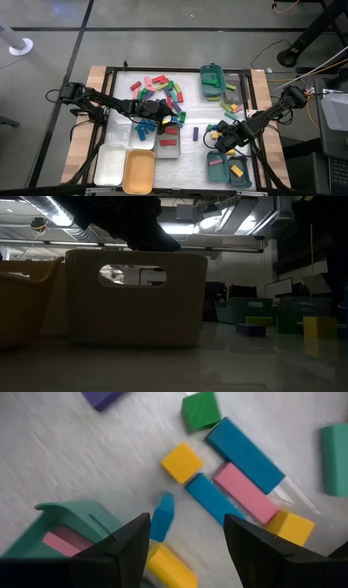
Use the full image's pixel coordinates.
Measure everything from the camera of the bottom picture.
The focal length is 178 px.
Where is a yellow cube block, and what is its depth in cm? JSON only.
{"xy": [182, 463], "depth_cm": 17.0}
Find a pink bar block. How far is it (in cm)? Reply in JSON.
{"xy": [246, 492], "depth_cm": 18.9}
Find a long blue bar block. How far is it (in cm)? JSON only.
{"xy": [244, 454], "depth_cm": 18.4}
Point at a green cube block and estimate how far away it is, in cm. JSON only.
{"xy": [201, 411], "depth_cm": 16.4}
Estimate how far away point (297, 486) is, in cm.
20.1
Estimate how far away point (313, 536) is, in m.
0.208
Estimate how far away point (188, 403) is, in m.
0.164
